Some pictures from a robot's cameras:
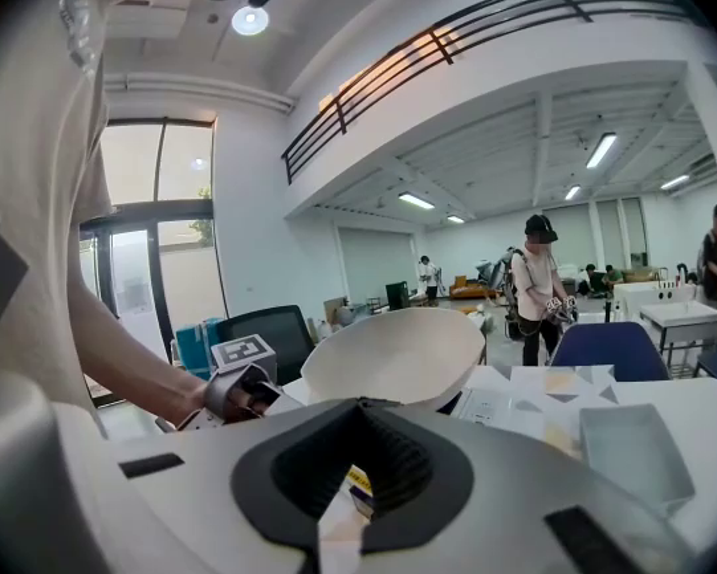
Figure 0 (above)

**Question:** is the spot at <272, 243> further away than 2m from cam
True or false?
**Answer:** True

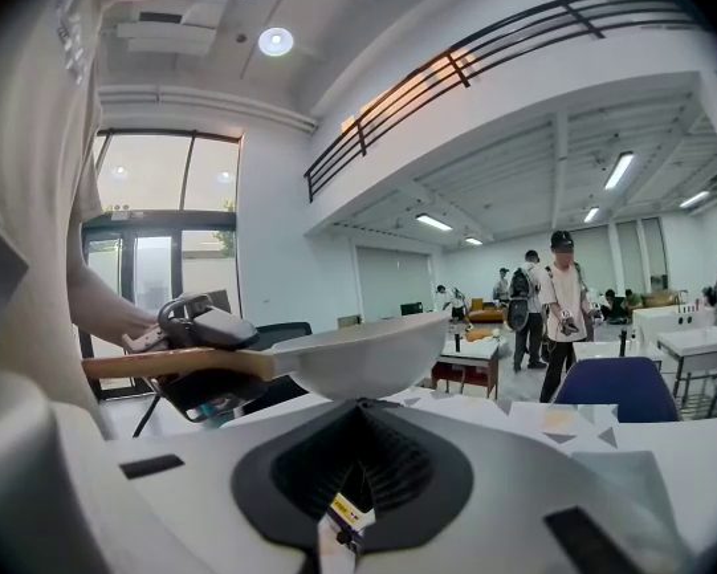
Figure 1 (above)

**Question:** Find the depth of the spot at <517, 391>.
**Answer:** 1.95m

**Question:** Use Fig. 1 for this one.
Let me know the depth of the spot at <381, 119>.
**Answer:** 2.40m

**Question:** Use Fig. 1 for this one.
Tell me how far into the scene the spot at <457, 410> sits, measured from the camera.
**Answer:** 0.47m

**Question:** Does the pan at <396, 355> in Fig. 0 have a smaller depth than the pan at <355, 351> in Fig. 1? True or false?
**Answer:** False

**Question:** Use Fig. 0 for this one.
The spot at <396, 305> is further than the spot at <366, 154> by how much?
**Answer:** 2.83m

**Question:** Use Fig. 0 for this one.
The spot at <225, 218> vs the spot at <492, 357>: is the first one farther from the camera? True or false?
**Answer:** True

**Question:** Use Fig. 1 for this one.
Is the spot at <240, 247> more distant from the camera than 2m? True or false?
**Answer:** True

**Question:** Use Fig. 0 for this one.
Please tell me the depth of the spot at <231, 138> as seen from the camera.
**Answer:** 2.85m

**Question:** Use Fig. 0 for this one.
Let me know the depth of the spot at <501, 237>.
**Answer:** 4.94m

